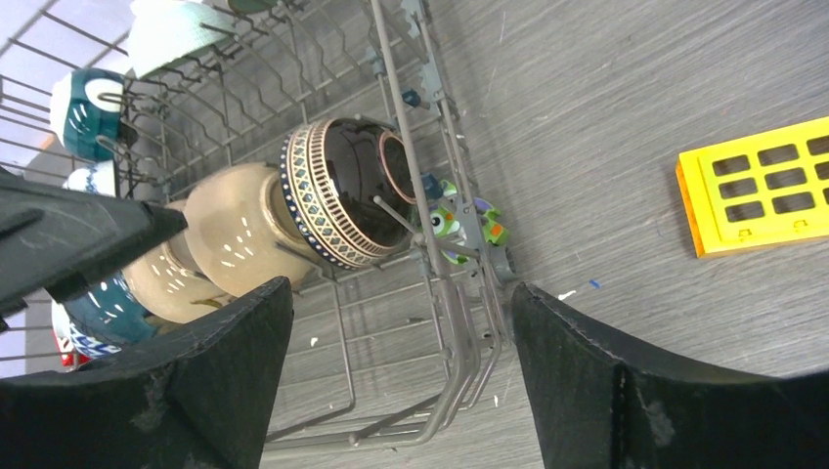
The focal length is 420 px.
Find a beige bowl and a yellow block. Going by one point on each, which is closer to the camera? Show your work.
Beige bowl: pixel (237, 217), depth ≈ 30.2 cm
Yellow block: pixel (752, 178), depth ≈ 24.0 cm
Depths: 24.0 < 30.2
Answer: yellow block
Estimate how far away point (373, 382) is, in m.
0.376
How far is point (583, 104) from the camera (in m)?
0.324
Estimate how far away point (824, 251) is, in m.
0.246
